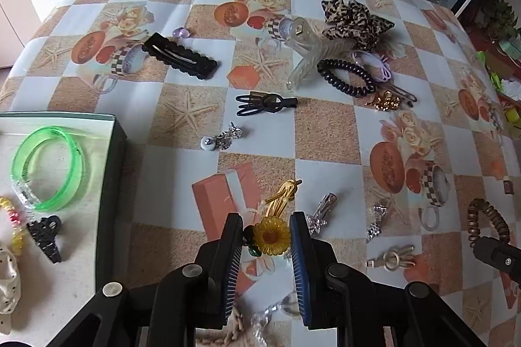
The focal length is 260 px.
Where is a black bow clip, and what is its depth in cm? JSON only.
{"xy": [263, 104], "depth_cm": 23.5}
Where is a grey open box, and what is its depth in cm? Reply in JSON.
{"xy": [109, 168], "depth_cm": 16.3}
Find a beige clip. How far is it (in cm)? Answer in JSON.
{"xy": [392, 258], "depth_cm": 19.9}
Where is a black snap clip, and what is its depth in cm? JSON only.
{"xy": [180, 57], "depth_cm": 24.2}
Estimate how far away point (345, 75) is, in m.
0.273
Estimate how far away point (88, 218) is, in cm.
16.8
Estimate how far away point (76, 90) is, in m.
0.210
